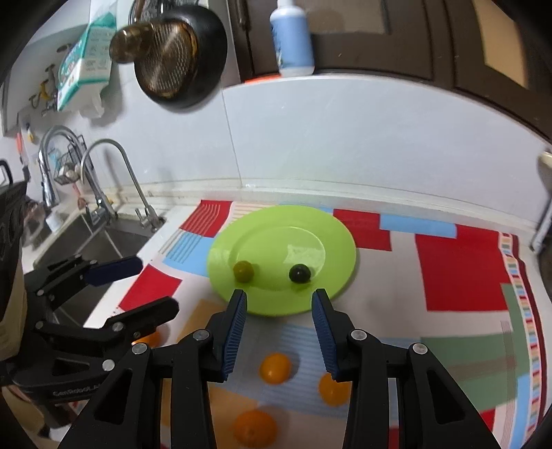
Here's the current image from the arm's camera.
> Which sits in front relative to the camera, the dark fruit located at (299,273) or the orange fruit located at (275,370)?
A. the orange fruit
B. the dark fruit
A
> need distance the dark fruit located at (299,273) to the yellow-green fruit located at (244,271)
A. 161 millimetres
B. 73 millimetres
B
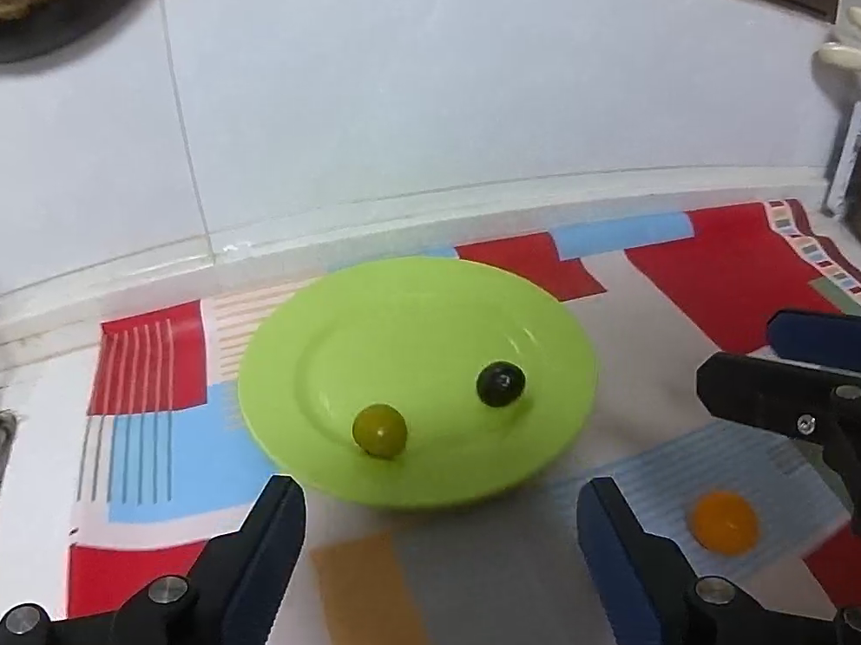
> Which sits in front relative to the camera, the orange located at (724,522) or the green plate located at (405,335)?
A. the orange
B. the green plate
A
> need distance the green plate located at (405,335) to the orange located at (724,522)
A. 1020 millimetres
B. 230 millimetres
C. 485 millimetres
B
